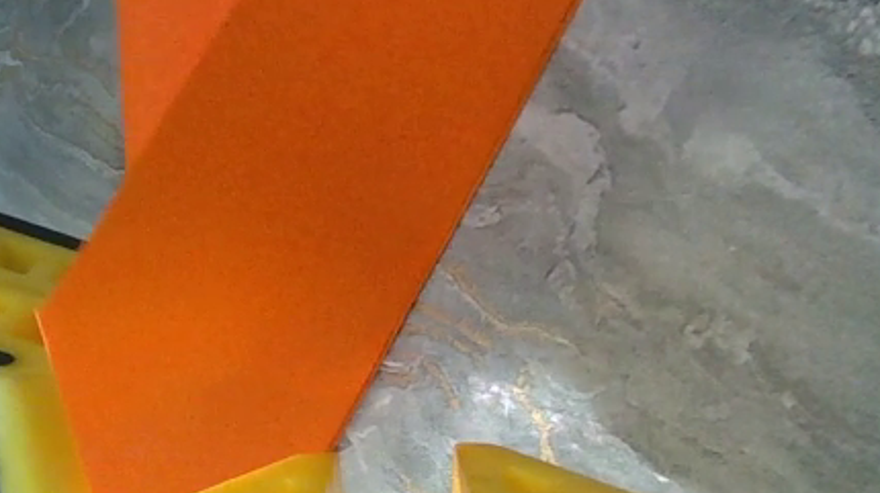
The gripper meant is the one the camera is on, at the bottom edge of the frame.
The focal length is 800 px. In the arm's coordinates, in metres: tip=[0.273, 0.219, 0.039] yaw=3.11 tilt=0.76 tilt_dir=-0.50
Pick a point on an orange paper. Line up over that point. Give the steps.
Orange paper: at (338, 111)
Going straight down, the gripper lands at: (509, 420)
Error right in the picture ~ -0.023 m
Error up in the picture ~ 0.043 m
Picture right, in the arm's axes = (cos(yaw), sin(yaw)) = (cos(3.11), sin(3.11)) = (-1.000, 0.032)
Picture up, in the arm's axes = (-sin(yaw), cos(yaw)) = (-0.032, -1.000)
Move = error right * picture right + error up * picture up = -0.023 * (-1.000, 0.032) + 0.043 * (-0.032, -1.000) = (0.022, -0.044) m
Goal = tip + move = (0.273, 0.219) + (0.022, -0.044) = (0.295, 0.175) m
Distance to move = sqrt(0.022**2 + (-0.044)**2) = 0.049 m
Lined up before the move (within 0.02 m)? 0.049 >= 0.02, so no
